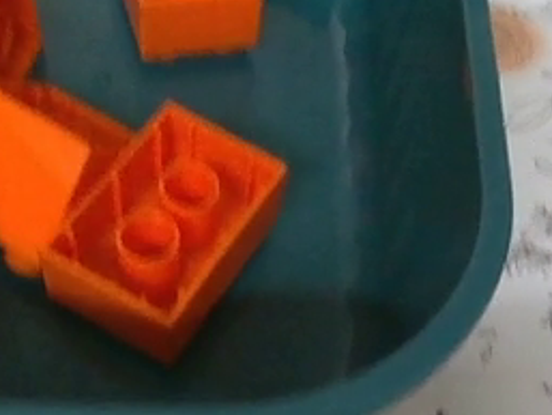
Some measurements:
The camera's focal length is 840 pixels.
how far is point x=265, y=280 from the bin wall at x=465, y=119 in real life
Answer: 2.6 inches.
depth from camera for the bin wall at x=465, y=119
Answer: 6.2 inches.
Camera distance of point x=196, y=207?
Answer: 7.4 inches.
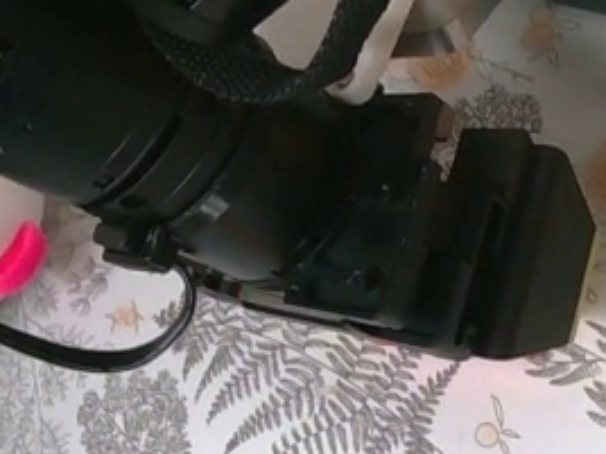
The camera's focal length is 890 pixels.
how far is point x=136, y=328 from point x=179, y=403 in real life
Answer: 2.0 inches.
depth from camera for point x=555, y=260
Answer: 9.3 inches.
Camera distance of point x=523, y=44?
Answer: 13.6 inches.
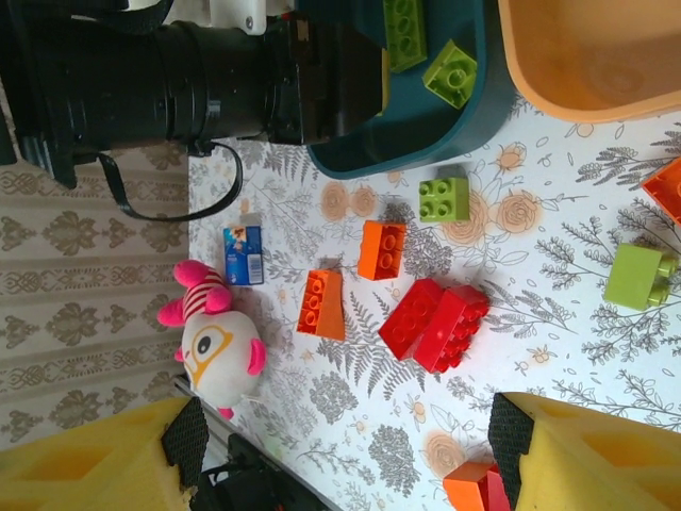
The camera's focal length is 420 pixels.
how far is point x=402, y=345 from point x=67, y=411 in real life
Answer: 23.6 inches.
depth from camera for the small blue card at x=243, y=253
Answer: 19.9 inches.
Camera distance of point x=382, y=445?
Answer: 15.2 inches.
